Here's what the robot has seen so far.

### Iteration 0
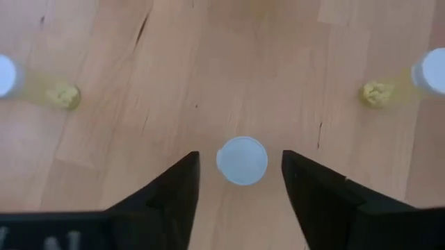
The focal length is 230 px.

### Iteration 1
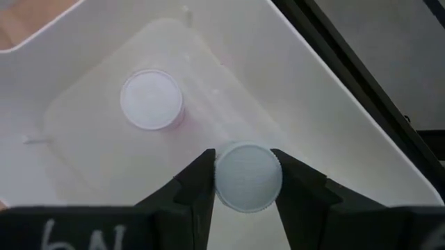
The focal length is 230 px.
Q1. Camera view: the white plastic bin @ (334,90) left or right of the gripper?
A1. Right

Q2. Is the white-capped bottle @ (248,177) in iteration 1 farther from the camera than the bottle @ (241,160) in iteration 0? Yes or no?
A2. No


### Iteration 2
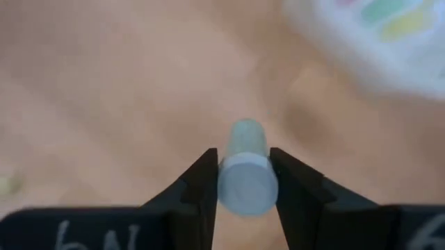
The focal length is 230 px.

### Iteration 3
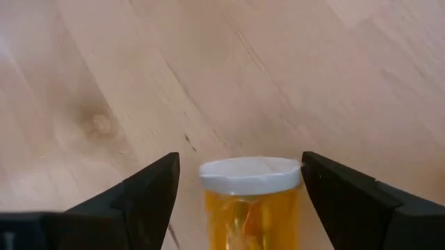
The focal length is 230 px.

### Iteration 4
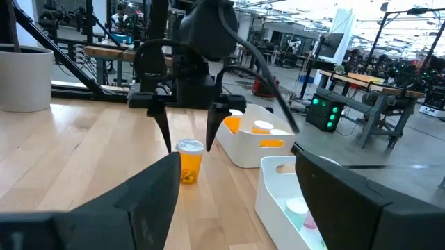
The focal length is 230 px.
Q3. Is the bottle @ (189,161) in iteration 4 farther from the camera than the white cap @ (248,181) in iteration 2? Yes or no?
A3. Yes

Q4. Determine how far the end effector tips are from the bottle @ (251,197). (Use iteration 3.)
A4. 2 cm

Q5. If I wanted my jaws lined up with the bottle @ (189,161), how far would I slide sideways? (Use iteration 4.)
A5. Left 7 cm

